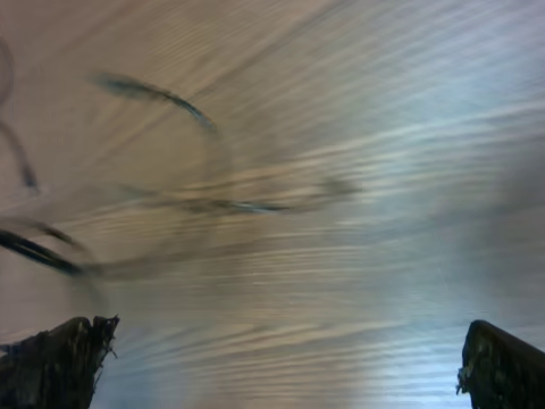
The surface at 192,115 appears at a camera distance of 39.1 centimetres.
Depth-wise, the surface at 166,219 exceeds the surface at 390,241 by 12.3 centimetres.
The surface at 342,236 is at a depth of 33.1 centimetres.
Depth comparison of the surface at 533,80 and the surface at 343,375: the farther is the surface at 343,375.
